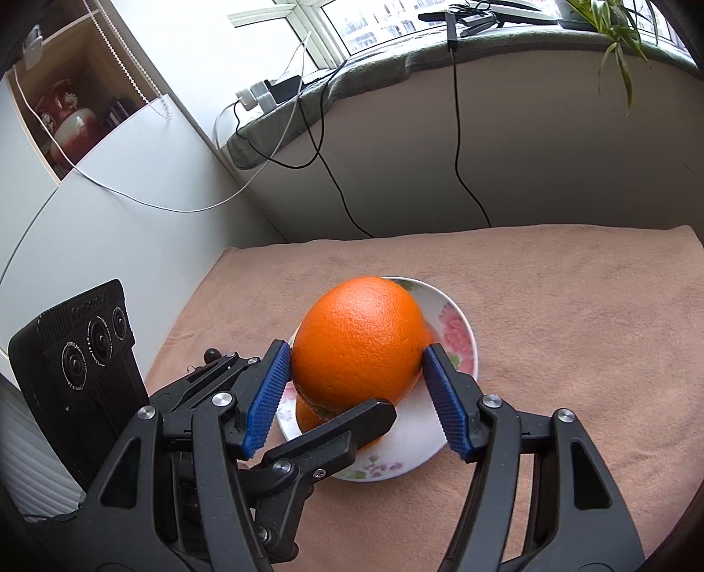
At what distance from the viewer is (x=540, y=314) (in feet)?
0.606

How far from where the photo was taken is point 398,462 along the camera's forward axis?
148 mm

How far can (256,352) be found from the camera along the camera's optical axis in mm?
315

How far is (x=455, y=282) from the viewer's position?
24.8 cm

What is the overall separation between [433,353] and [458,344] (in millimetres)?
92

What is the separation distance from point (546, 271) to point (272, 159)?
0.481 m

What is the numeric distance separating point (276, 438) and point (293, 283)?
0.204m

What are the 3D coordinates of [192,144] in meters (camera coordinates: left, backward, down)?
(0.353, -0.463, -0.292)

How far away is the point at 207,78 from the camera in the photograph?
0.445m

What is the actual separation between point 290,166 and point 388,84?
243mm

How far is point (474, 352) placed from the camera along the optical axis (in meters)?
0.168

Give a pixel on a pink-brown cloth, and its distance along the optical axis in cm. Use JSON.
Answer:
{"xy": [572, 330], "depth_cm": 16.2}

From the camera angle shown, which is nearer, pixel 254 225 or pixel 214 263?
pixel 214 263

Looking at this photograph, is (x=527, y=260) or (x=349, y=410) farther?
(x=527, y=260)

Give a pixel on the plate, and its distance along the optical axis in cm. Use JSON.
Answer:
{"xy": [463, 353], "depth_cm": 17.8}

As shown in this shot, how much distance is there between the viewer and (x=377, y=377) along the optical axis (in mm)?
100

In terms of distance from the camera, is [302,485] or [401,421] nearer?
[302,485]

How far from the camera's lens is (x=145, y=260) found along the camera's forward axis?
1.321 feet

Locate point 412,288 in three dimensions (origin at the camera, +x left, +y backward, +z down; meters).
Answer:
(-0.051, -0.232, 0.009)
